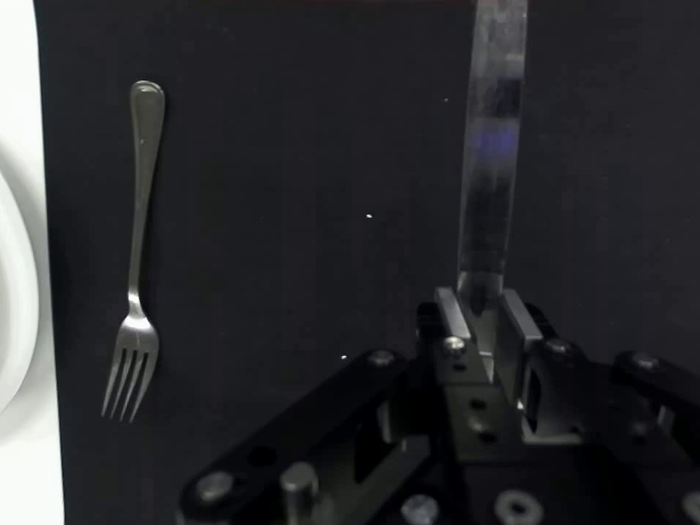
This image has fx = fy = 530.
> Could you figure out which of the black mat at (298, 219) and the shiny table knife at (493, 168) is farther away? Answer in a sentence.
The black mat is more distant.
> Camera distance of pixel (596, 22)? Answer in a sentence.
The camera is 0.236 metres from pixel (596, 22).
> I'd like the distance from the camera to the fork at (136, 338). Tell me briefly.
Around 0.318 metres.
> Is pixel (233, 270) in front of pixel (494, 430), as seen from the camera? (yes/no)
no
> How much distance separates the camera from pixel (188, 196)? Answer in a sentence.
I'd say 0.291 metres.
> the depth at pixel (373, 178)? Tell me briefly.
Around 0.271 metres.
